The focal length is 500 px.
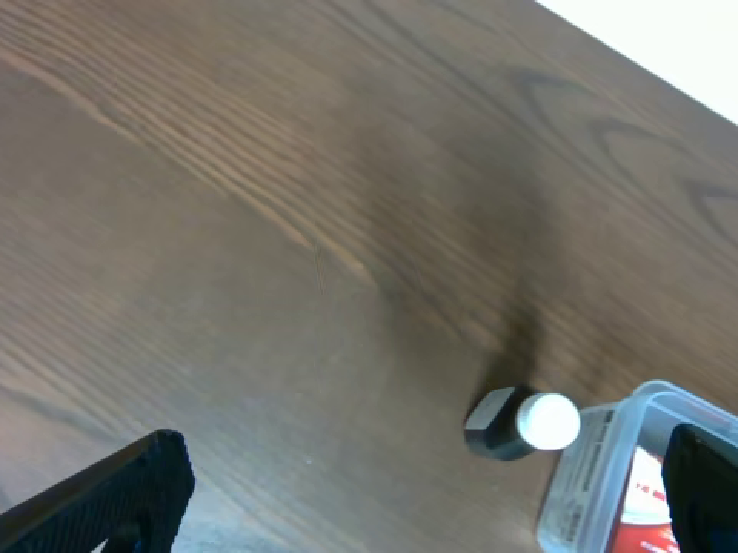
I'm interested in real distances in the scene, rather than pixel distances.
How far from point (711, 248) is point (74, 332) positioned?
1.736ft

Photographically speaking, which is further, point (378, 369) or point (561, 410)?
point (378, 369)

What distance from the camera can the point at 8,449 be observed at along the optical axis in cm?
34.1

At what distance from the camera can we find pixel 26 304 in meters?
0.368

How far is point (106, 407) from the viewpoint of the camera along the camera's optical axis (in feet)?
1.157

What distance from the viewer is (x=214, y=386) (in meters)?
0.363

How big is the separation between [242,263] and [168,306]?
0.197 ft

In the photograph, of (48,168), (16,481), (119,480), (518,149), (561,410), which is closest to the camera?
(119,480)

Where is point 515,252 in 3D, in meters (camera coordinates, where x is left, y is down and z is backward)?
(-0.125, -0.020, -0.413)

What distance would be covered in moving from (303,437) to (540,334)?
200 millimetres

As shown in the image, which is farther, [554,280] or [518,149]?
[518,149]

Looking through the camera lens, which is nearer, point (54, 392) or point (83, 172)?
point (54, 392)

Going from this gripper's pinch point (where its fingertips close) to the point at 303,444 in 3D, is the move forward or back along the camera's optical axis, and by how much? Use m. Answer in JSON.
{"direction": "forward", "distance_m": 0.261}

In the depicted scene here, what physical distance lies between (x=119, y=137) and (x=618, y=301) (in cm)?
43.0

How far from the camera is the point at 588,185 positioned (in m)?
0.440

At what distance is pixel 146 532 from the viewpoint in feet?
0.285

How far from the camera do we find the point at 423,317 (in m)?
0.390

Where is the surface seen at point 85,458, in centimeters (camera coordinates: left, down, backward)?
(18.5, 11.9, -34.3)

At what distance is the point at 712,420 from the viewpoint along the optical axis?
0.290 metres

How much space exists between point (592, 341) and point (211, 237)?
12.41 inches

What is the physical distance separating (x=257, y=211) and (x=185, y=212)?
0.054 m

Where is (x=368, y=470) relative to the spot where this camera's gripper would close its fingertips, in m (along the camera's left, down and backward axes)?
(0.008, 0.104, -0.260)

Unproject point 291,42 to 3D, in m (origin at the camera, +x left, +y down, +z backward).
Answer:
(0.068, -0.209, -0.453)

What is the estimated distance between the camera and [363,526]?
344mm

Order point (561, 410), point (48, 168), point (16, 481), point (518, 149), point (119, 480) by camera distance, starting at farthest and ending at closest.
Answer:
1. point (518, 149)
2. point (48, 168)
3. point (16, 481)
4. point (561, 410)
5. point (119, 480)

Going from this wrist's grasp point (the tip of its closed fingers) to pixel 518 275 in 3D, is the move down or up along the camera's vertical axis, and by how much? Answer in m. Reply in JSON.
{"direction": "up", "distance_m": 0.034}

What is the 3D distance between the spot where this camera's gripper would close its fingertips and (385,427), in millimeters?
280
